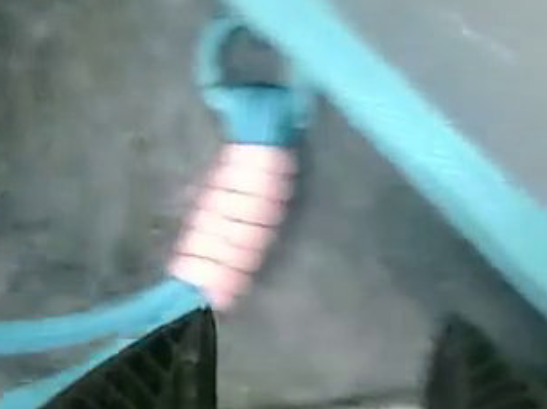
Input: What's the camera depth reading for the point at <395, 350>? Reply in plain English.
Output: The distance from the camera to the point at <395, 350> is 17.8 centimeters.
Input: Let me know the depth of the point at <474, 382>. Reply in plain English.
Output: The point at <474, 382> lies at roughly 11.4 centimeters from the camera.
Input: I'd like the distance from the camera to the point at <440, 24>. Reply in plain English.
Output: The distance between the camera and the point at <440, 24> comes out to 15.8 centimeters.
